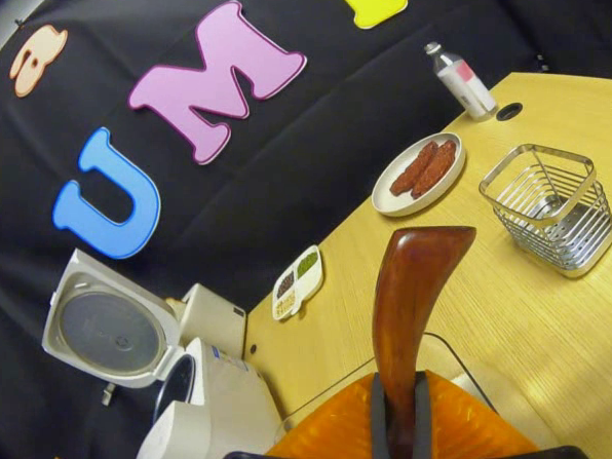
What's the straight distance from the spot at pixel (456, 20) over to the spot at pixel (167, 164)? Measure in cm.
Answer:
Roughly 83.3 centimeters.
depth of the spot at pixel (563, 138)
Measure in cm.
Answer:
Roughly 31.9 centimeters.
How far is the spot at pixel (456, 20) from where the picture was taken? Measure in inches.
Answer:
Roughly 24.5 inches.
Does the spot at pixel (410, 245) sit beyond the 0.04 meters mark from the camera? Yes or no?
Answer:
Yes.
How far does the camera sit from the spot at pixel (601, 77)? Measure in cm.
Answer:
Roughly 49.0 centimeters.
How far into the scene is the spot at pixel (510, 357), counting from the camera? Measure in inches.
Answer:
Roughly 8.6 inches.
